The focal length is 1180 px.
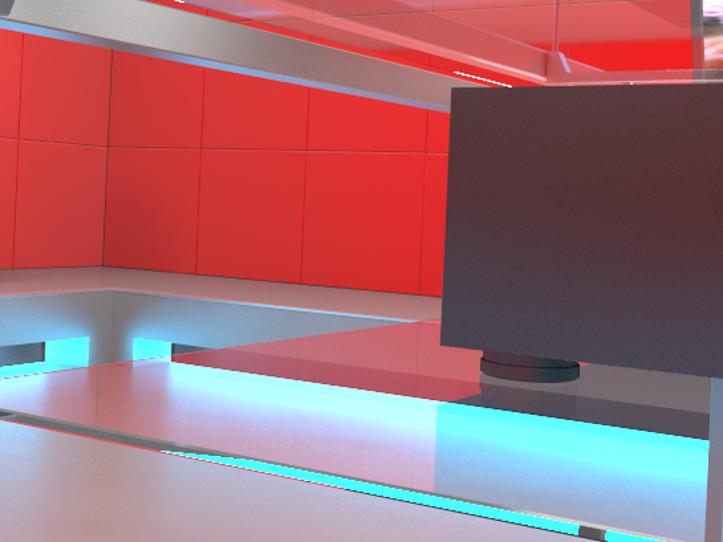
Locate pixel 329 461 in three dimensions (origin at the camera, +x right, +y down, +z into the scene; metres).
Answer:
(-0.01, 0.07, 0.42)

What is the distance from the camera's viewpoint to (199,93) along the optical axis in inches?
182

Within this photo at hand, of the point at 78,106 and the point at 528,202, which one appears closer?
the point at 528,202

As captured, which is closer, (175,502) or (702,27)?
(702,27)

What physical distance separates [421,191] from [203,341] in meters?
0.99

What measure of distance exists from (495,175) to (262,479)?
1861mm

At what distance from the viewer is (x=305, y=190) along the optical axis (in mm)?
4376

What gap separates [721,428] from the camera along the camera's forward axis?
53 centimetres

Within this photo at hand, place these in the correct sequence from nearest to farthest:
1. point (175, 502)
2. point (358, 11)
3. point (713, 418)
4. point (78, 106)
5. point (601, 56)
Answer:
1. point (713, 418)
2. point (358, 11)
3. point (601, 56)
4. point (175, 502)
5. point (78, 106)

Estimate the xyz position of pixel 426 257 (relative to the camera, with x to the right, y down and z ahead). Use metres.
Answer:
(0.23, -0.05, 4.13)

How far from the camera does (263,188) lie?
14.7ft

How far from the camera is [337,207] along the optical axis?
4.30m

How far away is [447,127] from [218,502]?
7.07ft

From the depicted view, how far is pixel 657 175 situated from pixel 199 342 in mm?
3131

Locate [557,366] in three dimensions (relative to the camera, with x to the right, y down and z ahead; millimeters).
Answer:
(105, 51, 642)

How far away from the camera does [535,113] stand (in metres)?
0.62

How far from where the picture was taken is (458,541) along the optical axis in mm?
2048

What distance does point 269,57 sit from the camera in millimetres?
714

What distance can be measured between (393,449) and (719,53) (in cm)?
48

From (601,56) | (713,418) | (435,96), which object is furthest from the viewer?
(435,96)

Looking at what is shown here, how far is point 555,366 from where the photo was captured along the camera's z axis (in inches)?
25.3

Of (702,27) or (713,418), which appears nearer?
(713,418)

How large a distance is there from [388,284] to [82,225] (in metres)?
1.38
